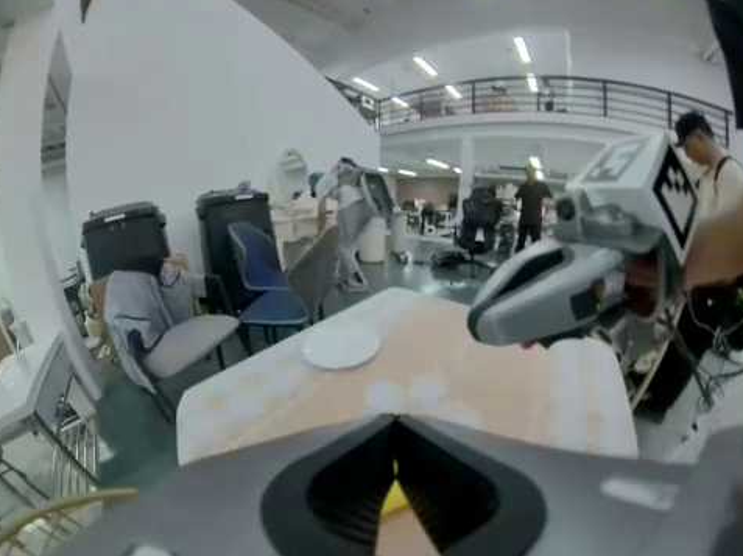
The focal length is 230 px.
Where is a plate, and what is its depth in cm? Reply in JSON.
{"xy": [343, 351], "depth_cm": 44.6}
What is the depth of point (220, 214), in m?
1.568
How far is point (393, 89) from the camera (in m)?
4.838
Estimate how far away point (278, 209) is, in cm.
279.9
